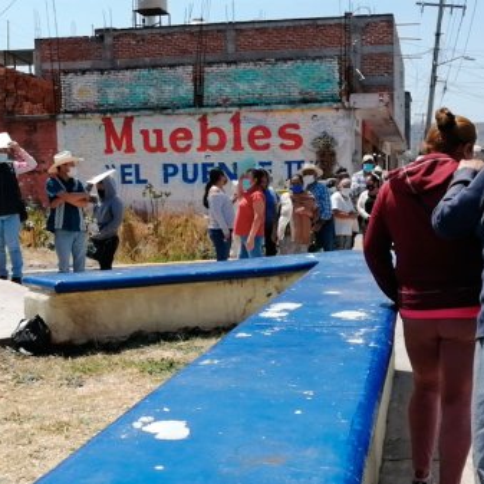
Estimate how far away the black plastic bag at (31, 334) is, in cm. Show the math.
Opposite edges: (10, 336), (51, 336)
Physical span ≈ 30.5 cm
Span in the image = 51 − 10 = 41 px
Focal length ≈ 820 px
Distance from the camera = focal length × physical span / span in the image = 820 × 30.5 / 41 = 610.0 cm
